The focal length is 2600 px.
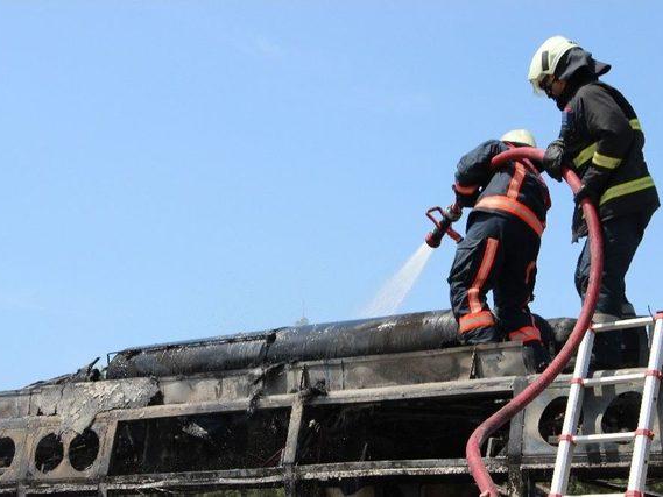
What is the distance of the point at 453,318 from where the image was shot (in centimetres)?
1467

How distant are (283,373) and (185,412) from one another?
0.62 metres

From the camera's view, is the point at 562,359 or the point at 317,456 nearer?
the point at 562,359

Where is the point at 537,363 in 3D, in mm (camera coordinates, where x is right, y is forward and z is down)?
(1051, 13232, 588)

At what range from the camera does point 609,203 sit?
1308 cm

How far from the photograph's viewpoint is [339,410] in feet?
46.7

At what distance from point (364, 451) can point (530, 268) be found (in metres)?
1.41

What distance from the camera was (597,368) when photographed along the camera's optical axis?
12.9m

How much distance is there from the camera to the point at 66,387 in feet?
52.5

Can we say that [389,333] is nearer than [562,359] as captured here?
No

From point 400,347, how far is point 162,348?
2584 mm

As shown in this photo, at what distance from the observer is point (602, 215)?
43.0 feet

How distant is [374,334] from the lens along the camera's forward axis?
1509 centimetres

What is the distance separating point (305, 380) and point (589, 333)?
2493 mm

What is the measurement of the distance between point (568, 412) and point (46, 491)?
4.45 meters

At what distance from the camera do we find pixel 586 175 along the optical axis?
43.0 ft

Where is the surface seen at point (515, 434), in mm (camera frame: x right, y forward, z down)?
(870, 12262, 881)

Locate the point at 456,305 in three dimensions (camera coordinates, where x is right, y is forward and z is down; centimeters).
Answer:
(69, 1428, 31)

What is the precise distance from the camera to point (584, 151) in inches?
528

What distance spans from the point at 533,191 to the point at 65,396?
10.7 feet
